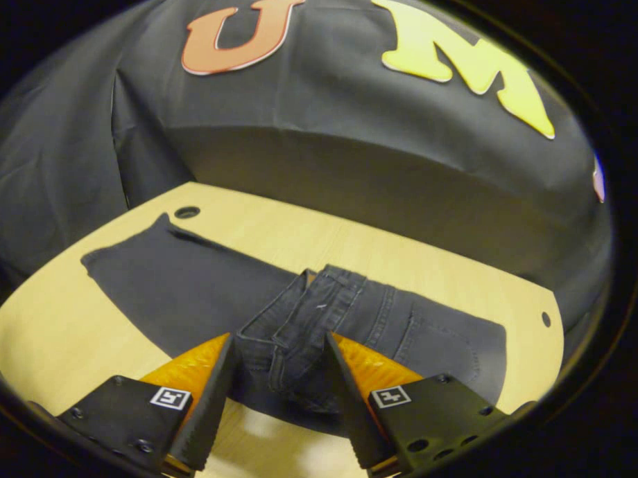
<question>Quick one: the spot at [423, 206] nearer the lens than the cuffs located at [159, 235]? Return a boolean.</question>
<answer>false</answer>
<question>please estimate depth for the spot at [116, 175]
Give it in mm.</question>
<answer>Looks like 454 millimetres.</answer>
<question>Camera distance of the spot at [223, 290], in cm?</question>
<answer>Roughly 22.4 centimetres from the viewpoint.</answer>
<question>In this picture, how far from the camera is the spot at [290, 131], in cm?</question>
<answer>It's roughly 33.9 centimetres from the lens.</answer>
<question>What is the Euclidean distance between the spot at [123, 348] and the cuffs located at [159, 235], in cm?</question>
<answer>I'd say 21.2 centimetres.</answer>
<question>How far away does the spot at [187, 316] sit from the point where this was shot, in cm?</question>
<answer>18.4 centimetres from the camera.</answer>
